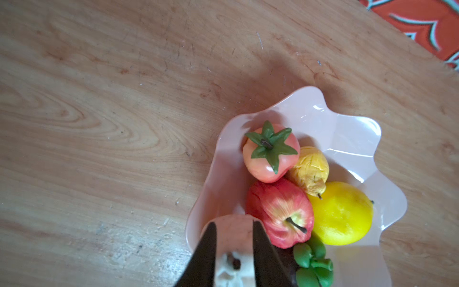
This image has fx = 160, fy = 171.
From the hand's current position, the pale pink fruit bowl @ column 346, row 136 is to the right.
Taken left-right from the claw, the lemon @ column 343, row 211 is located 121 millimetres right.
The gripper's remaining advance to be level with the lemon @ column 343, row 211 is 60 millimetres.
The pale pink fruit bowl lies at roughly 203 millimetres from the camera.
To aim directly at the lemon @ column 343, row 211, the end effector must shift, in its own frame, down.
